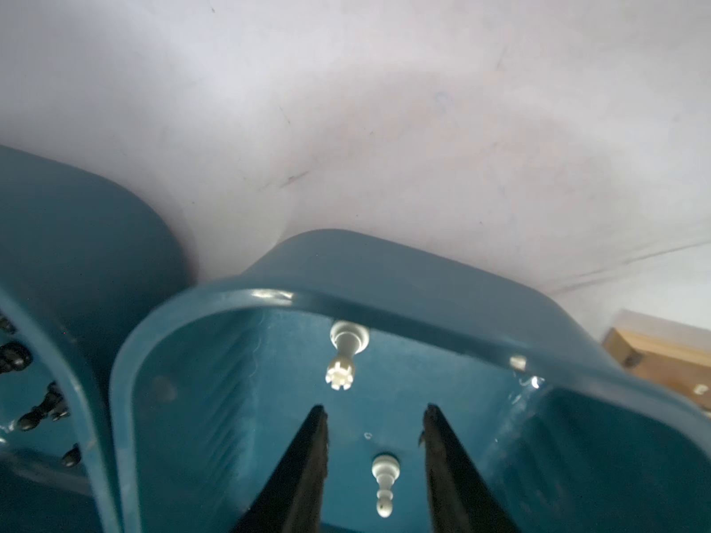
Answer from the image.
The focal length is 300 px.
For avoiding the dark teal plastic tray at (595,452), which lateral direction is correct for the gripper?
Left.
Compared with the dark teal plastic tray at (595,452), is the white pawn at (385,467) farther from the camera or closer to it?
Farther.
Which direction, right or left, gets the white pawn at (385,467) over to the dark teal plastic tray at (595,452)?
Right.
The gripper should steer clear of the white pawn at (385,467). Does that mean moving down or up in the image?
Up.
